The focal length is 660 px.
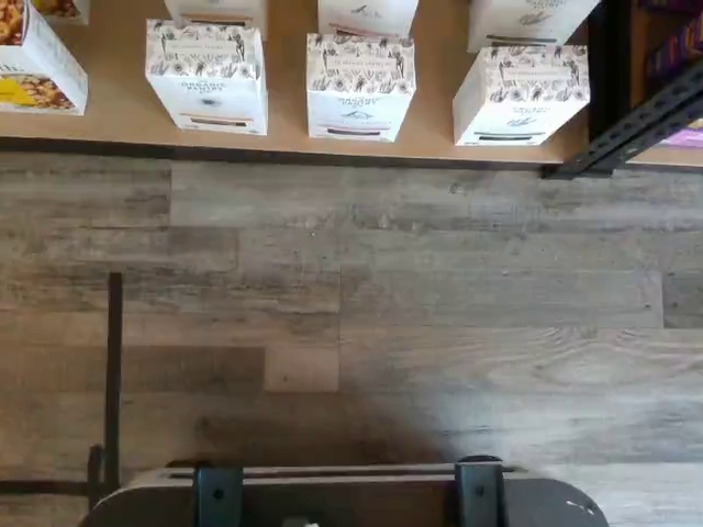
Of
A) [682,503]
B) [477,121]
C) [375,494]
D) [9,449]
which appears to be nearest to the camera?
[375,494]

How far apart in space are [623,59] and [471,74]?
237 millimetres

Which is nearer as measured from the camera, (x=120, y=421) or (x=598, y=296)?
(x=120, y=421)

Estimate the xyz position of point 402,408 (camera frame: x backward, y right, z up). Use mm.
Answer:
(-947, 60, -191)

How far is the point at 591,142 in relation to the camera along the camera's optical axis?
84.7 centimetres

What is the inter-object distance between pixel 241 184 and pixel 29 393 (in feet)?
1.346

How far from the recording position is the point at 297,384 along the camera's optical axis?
941 mm

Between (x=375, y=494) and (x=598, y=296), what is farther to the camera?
(x=598, y=296)

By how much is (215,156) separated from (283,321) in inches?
10.16

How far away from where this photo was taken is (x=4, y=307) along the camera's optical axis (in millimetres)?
927

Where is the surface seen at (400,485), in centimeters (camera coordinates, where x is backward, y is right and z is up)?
(-60.3, 3.6, -19.1)

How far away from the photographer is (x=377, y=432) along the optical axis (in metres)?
0.940

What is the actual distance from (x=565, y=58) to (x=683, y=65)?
20.2cm

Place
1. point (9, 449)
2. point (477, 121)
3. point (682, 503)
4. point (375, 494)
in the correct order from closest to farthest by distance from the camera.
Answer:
point (375, 494) < point (477, 121) < point (9, 449) < point (682, 503)

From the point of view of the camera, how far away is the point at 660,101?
27.79 inches

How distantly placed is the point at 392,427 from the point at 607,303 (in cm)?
37.1

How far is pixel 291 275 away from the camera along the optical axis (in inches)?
37.80

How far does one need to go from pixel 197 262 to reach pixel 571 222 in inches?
22.03

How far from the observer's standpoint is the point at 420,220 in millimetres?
984

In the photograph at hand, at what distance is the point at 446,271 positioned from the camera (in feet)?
3.206

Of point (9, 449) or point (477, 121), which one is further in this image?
point (9, 449)

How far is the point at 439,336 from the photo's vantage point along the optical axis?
3.165 ft

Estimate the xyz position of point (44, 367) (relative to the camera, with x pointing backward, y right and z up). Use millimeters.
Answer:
(-922, -437, -127)
